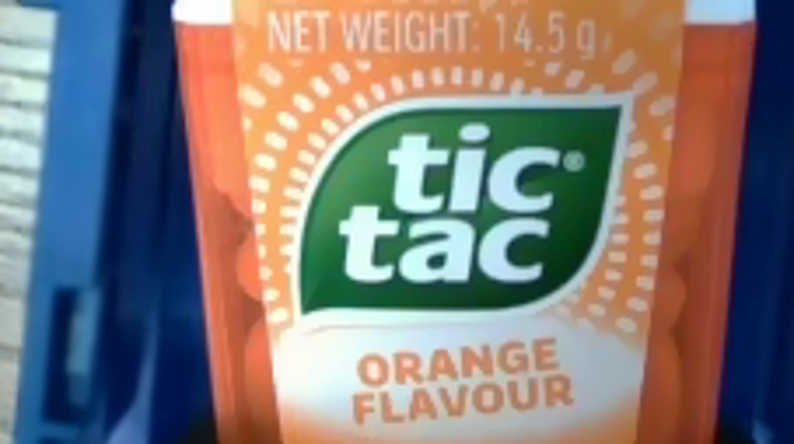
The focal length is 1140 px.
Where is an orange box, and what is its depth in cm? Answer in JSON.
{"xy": [463, 99], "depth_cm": 7.3}
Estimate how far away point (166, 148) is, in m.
0.138
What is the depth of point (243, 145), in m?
0.075
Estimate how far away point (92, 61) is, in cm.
11.7
